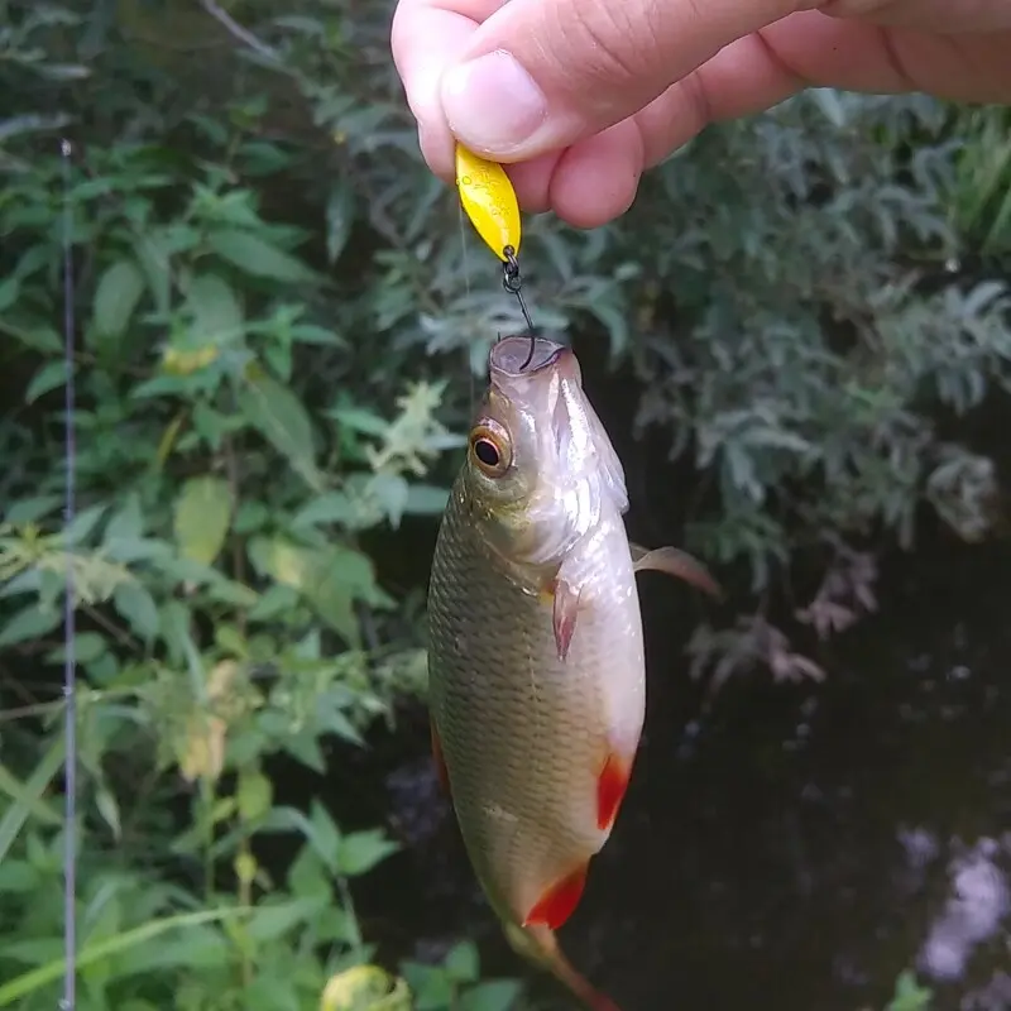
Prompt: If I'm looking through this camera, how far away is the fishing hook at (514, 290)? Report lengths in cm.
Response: The camera sees the fishing hook at (514, 290) at a depth of 21.4 centimetres.

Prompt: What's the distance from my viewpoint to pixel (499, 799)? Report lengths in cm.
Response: Seen from the camera, pixel (499, 799) lies at a depth of 23.9 centimetres.

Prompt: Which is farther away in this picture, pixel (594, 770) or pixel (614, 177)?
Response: In terms of distance to the camera, between pixel (594, 770) and pixel (614, 177) the larger belongs to pixel (614, 177).

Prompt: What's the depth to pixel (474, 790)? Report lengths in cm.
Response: The depth at pixel (474, 790) is 24.0 centimetres.

